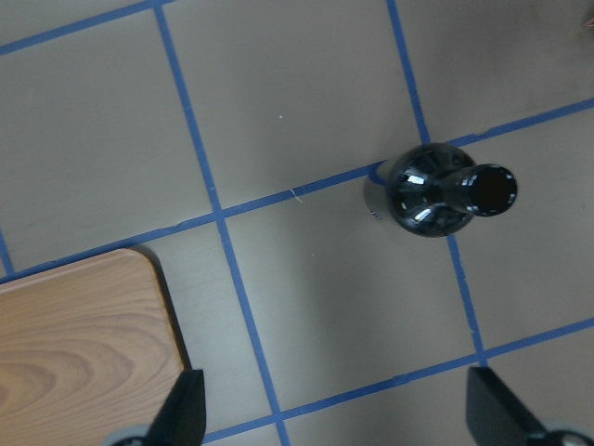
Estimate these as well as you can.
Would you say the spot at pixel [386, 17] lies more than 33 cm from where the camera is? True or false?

True

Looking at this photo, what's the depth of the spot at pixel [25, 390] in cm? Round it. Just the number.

49

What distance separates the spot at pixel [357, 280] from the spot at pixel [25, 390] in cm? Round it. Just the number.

40

